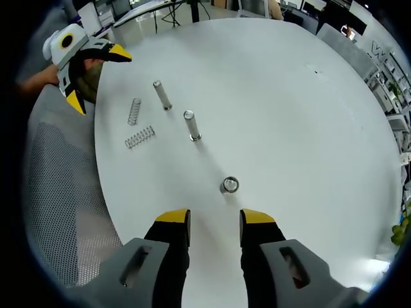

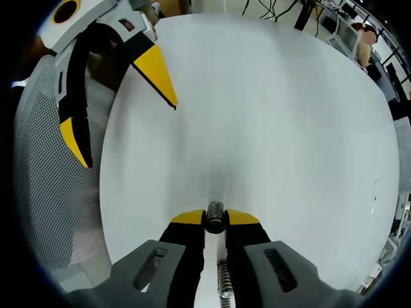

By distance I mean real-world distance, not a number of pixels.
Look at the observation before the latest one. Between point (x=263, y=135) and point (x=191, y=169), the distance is 11.5 cm.
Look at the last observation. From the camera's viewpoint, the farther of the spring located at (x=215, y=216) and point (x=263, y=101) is point (x=263, y=101).
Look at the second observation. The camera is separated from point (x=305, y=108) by 15.9 cm.
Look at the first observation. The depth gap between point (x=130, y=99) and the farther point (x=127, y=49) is 10.7 cm.
